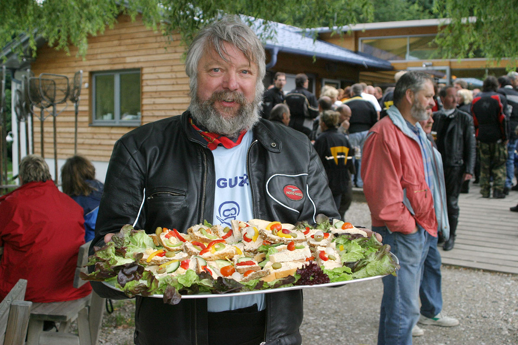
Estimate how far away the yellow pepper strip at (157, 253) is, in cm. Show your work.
Edge pixels: (146, 259), (165, 251)
Real span ≈ 8.2 cm
Span in pixels = √((165 - 146)² + (259 - 251)²) = 21 px
Focal length ≈ 490 px
Distance = focal length × real span / span in pixels = 490 × 8.2 / 21 = 191.3 cm
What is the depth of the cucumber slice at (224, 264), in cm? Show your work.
Edge pixels: (217, 266), (231, 262)
Real span ≈ 5.6 cm
Span in pixels = √((231 - 217)² + (266 - 262)²) = 15 px
Distance = focal length × real span / span in pixels = 490 × 5.6 / 15 = 182.9 cm
